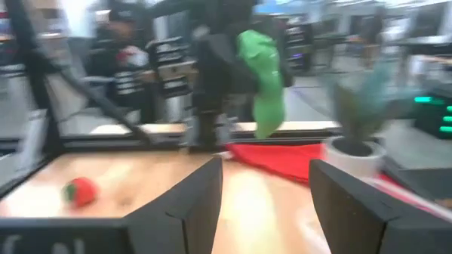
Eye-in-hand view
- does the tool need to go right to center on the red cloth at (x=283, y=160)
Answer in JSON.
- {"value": true}
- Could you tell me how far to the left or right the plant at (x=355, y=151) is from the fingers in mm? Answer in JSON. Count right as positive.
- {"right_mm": 197}
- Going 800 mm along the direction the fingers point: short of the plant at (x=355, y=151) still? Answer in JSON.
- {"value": false}
